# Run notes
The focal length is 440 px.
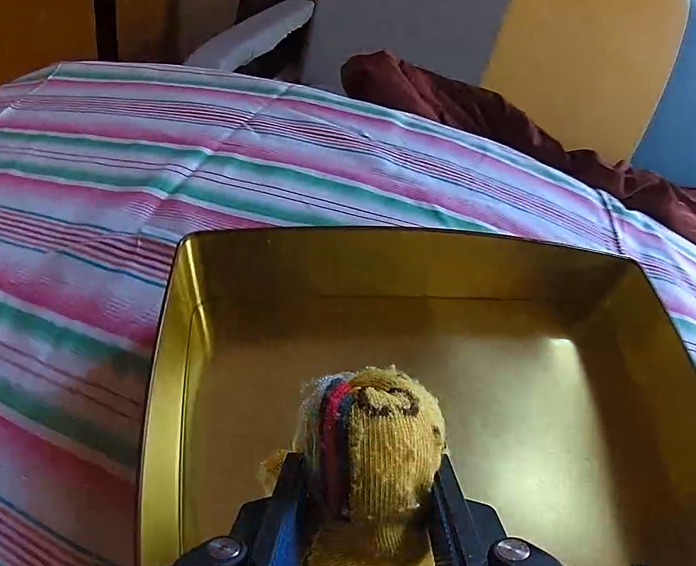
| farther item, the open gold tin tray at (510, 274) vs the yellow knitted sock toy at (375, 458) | The open gold tin tray. |
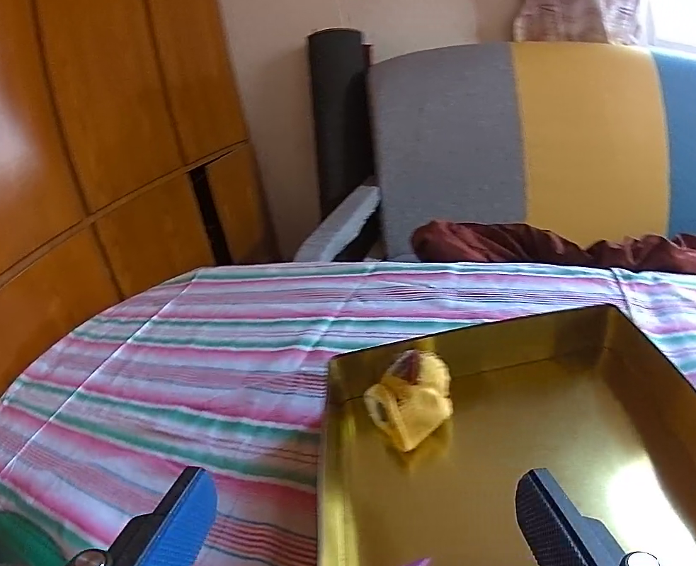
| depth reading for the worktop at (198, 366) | 50 cm. |
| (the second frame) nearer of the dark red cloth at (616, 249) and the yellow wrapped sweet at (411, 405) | The yellow wrapped sweet. |
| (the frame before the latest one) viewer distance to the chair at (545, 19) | 69 cm. |
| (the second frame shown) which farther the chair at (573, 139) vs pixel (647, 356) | The chair at (573, 139). |
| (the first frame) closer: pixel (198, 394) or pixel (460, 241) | Pixel (198, 394). |
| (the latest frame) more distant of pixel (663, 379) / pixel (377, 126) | Pixel (377, 126). |
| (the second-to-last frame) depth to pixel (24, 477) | 15 cm. |
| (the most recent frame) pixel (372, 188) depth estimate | 112 cm. |
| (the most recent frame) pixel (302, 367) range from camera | 45 cm. |
